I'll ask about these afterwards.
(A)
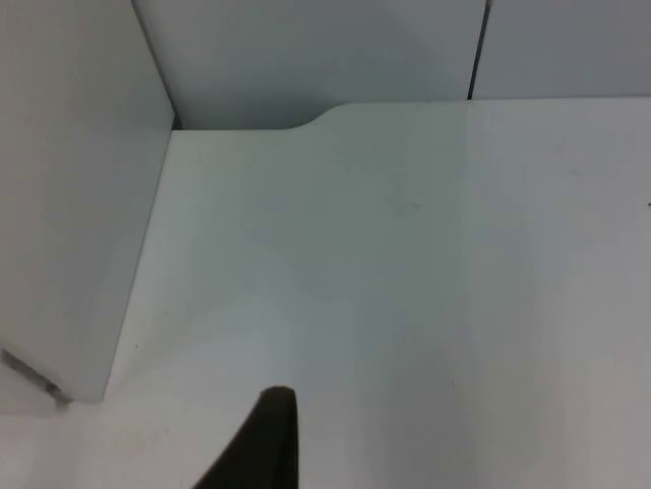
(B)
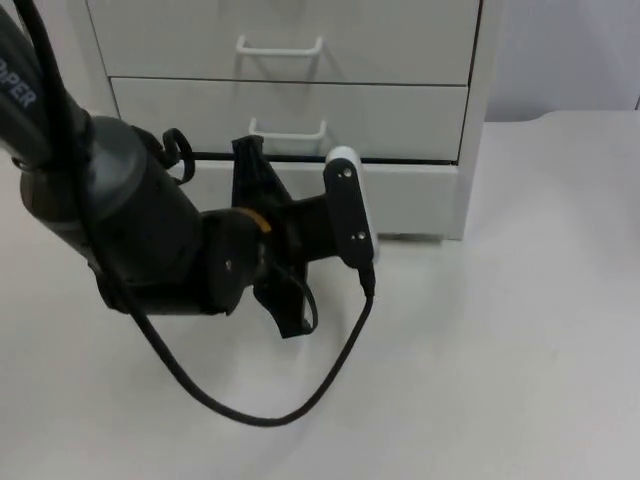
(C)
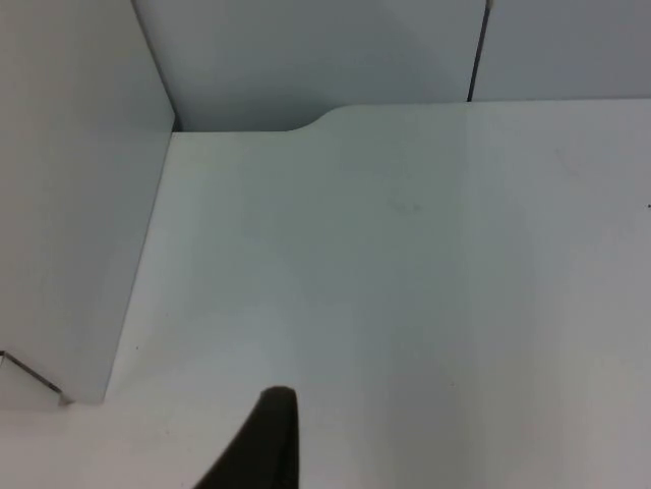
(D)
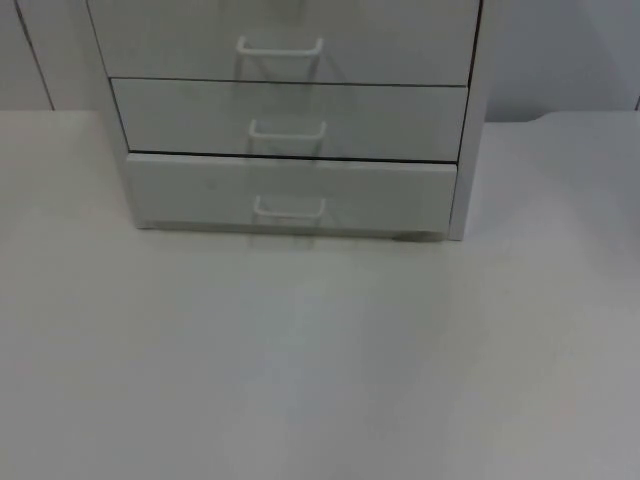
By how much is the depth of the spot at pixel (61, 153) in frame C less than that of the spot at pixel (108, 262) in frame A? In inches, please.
2.5 inches

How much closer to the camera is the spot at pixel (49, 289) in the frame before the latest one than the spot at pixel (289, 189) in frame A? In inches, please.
6.0 inches

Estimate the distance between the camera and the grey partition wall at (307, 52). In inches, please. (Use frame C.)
19.5 inches

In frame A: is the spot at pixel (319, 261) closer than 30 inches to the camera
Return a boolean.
true

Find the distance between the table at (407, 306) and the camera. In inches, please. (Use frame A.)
17.6 inches

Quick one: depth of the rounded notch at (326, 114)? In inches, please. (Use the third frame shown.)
21.5 inches

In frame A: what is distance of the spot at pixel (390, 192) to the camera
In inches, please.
19.6 inches

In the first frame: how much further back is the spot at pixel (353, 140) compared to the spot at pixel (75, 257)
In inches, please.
5.7 inches

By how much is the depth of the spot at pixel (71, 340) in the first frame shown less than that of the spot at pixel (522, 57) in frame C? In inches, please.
4.5 inches

